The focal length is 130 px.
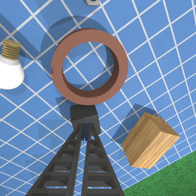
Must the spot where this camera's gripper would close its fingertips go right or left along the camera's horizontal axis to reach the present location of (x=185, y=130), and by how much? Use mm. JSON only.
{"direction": "right", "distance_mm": 226}

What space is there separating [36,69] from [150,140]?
213mm

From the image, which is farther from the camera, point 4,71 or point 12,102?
point 12,102

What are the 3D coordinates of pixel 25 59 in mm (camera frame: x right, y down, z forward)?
(-94, -51, 171)

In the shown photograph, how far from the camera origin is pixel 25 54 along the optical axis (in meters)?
0.169

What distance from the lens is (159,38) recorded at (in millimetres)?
194

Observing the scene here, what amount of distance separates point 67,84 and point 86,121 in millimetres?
60

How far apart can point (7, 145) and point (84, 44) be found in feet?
0.718

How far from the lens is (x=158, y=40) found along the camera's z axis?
0.640ft

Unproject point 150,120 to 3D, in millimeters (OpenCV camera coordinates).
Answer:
(96, 41, 242)

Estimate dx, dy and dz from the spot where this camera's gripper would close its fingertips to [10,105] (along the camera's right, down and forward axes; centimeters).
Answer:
(-12.1, -1.5, 6.9)

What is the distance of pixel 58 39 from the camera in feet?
0.552

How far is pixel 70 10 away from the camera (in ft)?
0.510

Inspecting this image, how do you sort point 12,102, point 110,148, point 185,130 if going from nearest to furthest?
point 12,102 → point 110,148 → point 185,130

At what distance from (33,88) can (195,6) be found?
0.255 m

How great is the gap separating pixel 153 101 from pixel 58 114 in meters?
0.177

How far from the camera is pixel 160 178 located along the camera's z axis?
1.888 m

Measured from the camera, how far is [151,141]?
0.744 feet

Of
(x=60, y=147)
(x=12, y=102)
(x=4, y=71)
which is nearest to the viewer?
(x=4, y=71)

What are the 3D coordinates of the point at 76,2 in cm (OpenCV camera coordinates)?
(-2.5, -11.0, 15.3)

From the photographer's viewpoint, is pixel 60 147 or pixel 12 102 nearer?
pixel 12 102

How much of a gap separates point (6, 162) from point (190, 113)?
39.6 centimetres

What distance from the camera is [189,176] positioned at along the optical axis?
2.062 m

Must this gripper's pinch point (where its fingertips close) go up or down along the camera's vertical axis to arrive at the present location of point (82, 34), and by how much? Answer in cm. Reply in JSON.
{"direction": "up", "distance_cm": 9.8}

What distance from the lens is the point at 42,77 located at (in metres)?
0.188

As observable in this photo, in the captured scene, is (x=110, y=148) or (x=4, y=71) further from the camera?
(x=110, y=148)

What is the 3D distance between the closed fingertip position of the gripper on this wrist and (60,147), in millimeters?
164
